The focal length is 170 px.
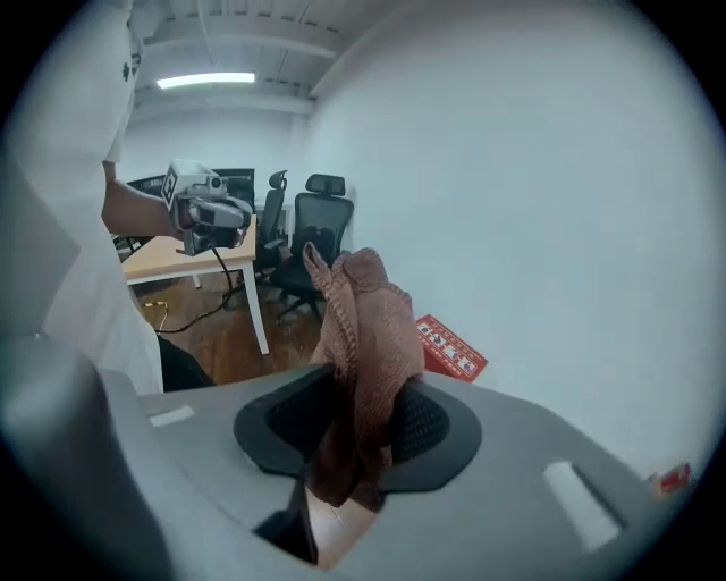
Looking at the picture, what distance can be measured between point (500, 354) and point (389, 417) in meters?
0.676

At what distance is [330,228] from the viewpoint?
127.1cm

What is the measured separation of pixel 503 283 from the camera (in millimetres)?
490

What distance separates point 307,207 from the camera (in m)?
1.237

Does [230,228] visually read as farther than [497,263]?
No

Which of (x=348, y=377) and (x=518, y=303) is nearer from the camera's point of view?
(x=348, y=377)

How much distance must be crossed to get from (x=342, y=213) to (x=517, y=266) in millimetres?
1148

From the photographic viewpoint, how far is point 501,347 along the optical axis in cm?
50.5

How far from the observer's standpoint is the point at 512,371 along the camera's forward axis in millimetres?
469

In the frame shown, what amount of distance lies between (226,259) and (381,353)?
77.6 cm

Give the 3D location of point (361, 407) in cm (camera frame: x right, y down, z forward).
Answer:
(-0.1, 6.4, 8.0)

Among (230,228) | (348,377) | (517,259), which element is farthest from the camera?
(517,259)

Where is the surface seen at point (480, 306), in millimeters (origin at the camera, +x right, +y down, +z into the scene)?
(440, 71, 572)

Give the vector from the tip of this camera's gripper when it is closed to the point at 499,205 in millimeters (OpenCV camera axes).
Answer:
(464, -329, 348)

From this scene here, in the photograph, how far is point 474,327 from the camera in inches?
23.53

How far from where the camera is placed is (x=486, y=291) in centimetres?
54.7

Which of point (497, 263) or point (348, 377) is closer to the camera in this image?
point (348, 377)

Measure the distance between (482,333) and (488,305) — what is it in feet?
0.361

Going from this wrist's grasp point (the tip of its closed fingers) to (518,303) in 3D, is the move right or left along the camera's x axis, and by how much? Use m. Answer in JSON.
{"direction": "right", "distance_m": 0.515}

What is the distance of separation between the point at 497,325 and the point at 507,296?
0.111 m

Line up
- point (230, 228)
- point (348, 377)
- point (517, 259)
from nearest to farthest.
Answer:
point (348, 377) < point (230, 228) < point (517, 259)

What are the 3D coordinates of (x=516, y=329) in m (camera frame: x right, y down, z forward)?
(0.518, 0.141, 0.458)

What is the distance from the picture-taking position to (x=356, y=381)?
0.085m

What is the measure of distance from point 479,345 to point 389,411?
2.265 feet

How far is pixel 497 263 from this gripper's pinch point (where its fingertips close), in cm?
62.4

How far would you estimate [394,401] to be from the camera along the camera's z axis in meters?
0.077
